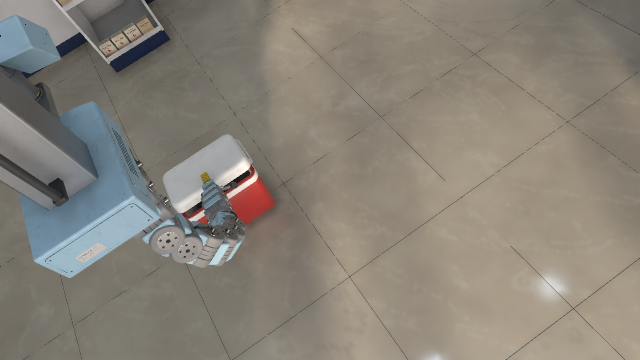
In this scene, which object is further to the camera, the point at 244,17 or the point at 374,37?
the point at 244,17

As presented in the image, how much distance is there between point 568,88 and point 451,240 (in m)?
0.944

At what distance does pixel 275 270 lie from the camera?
6.776ft

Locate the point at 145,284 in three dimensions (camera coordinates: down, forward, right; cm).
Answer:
(49.8, 220.0, -83.2)

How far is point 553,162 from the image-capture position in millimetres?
1992

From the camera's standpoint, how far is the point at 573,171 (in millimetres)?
1949

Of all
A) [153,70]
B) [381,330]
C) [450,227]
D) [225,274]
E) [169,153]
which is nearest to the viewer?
[381,330]

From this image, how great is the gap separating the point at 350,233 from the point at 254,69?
126.7cm

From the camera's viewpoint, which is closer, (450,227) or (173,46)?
(450,227)

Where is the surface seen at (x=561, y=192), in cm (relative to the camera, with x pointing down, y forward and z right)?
(5.2, 191.6, 100.2)

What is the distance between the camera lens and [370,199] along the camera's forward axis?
2126 millimetres

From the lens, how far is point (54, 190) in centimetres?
76.1

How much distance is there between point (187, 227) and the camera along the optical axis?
4.014 feet

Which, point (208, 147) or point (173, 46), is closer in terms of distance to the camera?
point (208, 147)

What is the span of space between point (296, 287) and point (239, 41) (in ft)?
5.575

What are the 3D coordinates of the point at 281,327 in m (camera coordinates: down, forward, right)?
(0.615, 1.926, -0.161)

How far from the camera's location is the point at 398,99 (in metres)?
2.382

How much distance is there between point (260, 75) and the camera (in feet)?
8.975

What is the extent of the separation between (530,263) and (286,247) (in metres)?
1.023

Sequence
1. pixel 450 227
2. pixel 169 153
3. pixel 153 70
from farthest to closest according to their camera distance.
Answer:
pixel 153 70 > pixel 169 153 > pixel 450 227

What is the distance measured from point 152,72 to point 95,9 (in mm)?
752

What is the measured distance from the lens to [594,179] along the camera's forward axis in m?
1.908

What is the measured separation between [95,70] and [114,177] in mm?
2727
